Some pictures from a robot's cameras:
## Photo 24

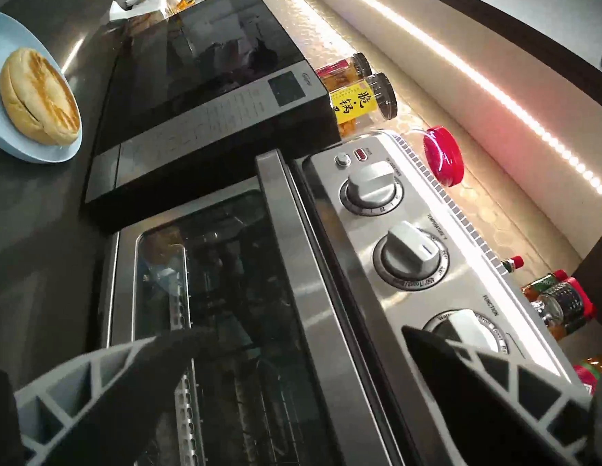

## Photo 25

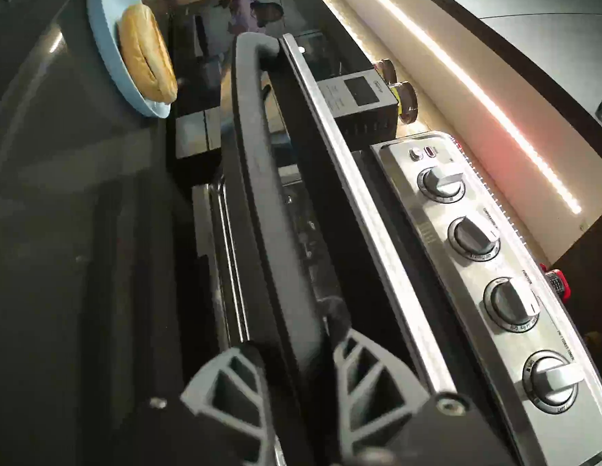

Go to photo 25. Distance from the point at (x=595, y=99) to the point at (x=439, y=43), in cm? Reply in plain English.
Roughly 48.8 centimeters.
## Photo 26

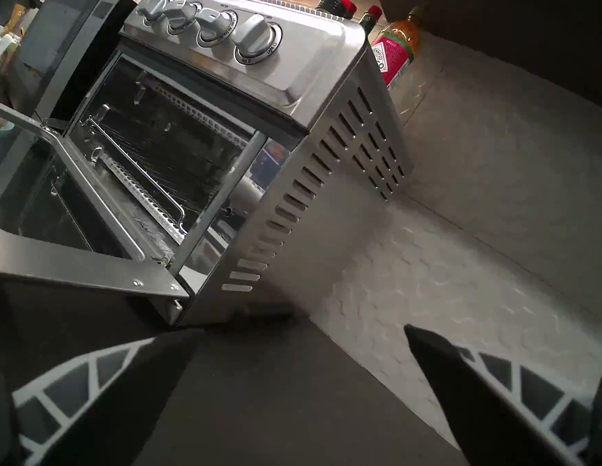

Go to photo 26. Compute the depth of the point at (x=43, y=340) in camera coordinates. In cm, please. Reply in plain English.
The depth is 22.6 centimeters.
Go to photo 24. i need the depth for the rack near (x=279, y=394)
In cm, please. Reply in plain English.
I'd estimate 19.9 centimeters.
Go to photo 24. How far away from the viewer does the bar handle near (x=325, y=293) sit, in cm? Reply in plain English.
Roughly 17.1 centimeters.
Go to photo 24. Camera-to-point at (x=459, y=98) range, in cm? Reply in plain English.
I'd say 73.6 centimeters.
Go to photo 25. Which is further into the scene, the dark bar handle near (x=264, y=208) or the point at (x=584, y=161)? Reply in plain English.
It's the point at (x=584, y=161).
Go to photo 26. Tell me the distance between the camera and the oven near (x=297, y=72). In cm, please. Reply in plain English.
Close to 28.6 centimeters.
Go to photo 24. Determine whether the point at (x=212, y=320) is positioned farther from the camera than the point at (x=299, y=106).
no
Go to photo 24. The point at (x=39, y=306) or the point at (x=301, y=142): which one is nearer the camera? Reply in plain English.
The point at (x=39, y=306), I think.
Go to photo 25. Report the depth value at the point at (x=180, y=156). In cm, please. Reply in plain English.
The camera is 40.5 centimeters from the point at (x=180, y=156).
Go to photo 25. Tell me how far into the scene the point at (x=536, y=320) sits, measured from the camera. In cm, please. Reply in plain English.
The camera is 25.9 centimeters from the point at (x=536, y=320).
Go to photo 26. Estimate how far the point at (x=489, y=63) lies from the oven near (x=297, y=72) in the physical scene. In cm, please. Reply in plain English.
I get 49.5 centimeters.
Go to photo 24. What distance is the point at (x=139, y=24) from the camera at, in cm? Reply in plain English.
67.0 centimeters from the camera.
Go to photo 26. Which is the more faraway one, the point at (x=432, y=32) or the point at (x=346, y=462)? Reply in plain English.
The point at (x=432, y=32).
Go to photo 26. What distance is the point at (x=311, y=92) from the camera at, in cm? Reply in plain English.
The camera is 28.4 centimeters from the point at (x=311, y=92).
